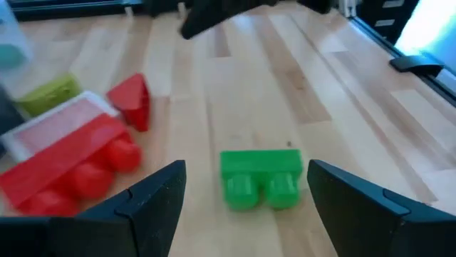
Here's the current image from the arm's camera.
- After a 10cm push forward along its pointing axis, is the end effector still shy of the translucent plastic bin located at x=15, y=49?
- Yes.
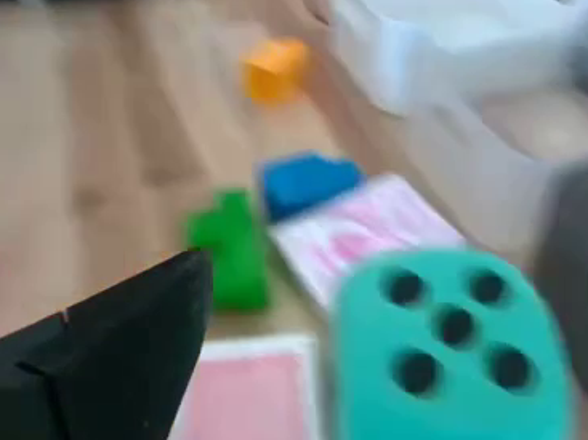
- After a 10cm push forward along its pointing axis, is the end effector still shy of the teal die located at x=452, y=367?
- No.
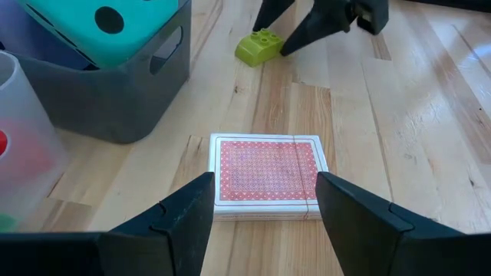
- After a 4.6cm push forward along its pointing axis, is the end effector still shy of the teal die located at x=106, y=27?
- Yes.
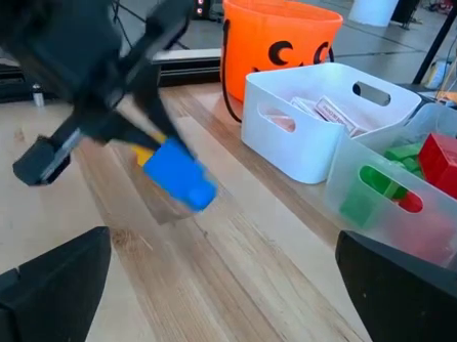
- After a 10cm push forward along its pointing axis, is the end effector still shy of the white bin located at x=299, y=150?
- Yes.
